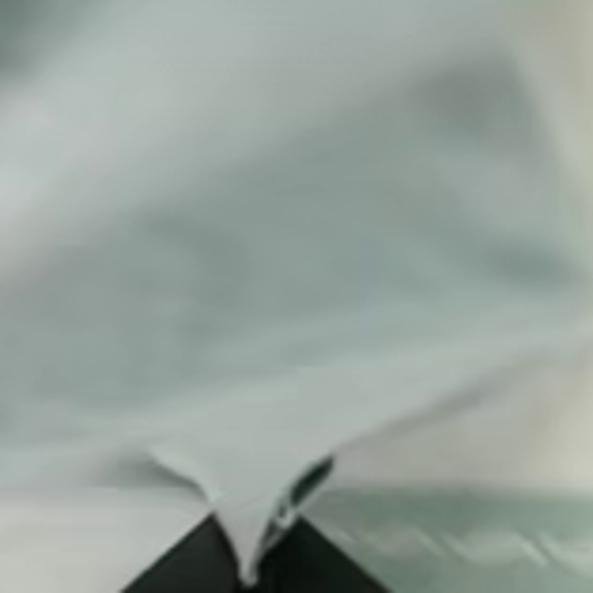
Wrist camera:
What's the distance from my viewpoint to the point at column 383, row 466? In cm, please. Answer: 31.0 centimetres from the camera.
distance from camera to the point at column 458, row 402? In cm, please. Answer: Around 28.9 centimetres.
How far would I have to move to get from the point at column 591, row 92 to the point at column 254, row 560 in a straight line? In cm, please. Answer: That's roughly 15.3 centimetres.
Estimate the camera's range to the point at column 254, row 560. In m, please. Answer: It's 0.181 metres away.
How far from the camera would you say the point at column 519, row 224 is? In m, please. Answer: 0.267 metres, roughly.
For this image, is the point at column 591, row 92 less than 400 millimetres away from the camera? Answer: yep
